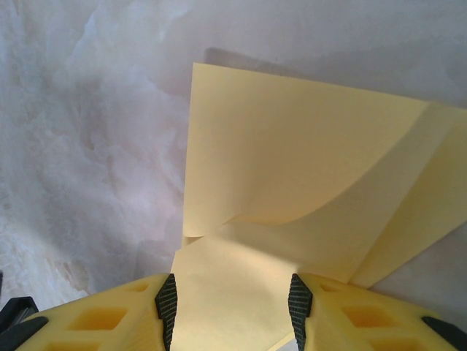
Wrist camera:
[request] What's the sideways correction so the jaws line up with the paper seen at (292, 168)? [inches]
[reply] 0.7 in to the right.
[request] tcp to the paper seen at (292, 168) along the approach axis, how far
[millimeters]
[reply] Still 9 mm.
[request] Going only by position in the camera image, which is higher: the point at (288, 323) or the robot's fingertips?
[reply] The robot's fingertips are higher in the camera image.
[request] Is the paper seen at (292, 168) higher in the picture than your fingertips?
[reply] Yes.
